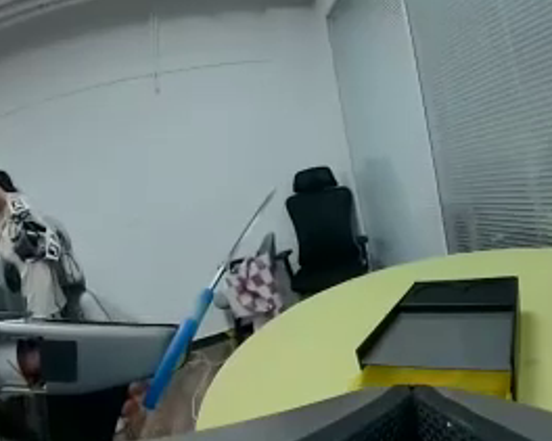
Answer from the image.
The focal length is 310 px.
camera-to-container at x=446, y=331 distance:
1.2 ft
distance the point at x=354, y=63 to the container at x=446, y=331:
6.5 ft
the point at x=329, y=141 distance from lens:
8.3 ft
estimated 3D distance, the point at x=201, y=216 to the point at x=329, y=141:
3.7 ft
spatial distance the point at x=287, y=293 to the point at x=356, y=243:
2.1 ft
foreground pick, the point at x=304, y=276 vs the point at x=542, y=381:
the point at x=542, y=381
farther of the point at x=354, y=63 and the point at x=356, y=243:
the point at x=356, y=243
the point at x=201, y=216 distance from viewpoint:
8.3 ft
